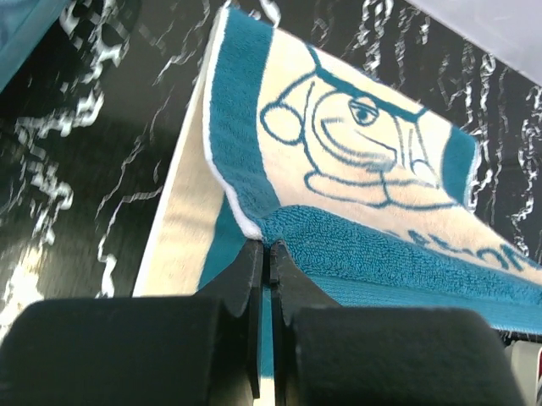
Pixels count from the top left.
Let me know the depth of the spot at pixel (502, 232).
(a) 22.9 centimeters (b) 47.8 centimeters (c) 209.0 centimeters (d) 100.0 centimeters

(b)

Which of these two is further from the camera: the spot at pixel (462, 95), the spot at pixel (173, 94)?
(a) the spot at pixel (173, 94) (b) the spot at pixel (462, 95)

(b)

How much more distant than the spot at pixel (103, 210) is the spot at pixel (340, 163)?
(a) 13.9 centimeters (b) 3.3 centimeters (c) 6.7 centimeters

(c)

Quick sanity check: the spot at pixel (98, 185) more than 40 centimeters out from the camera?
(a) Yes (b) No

(b)

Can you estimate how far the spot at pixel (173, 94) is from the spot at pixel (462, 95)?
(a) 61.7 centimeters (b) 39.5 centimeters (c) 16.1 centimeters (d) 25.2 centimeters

(b)

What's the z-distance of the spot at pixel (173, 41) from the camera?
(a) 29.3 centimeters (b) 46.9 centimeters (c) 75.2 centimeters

(a)

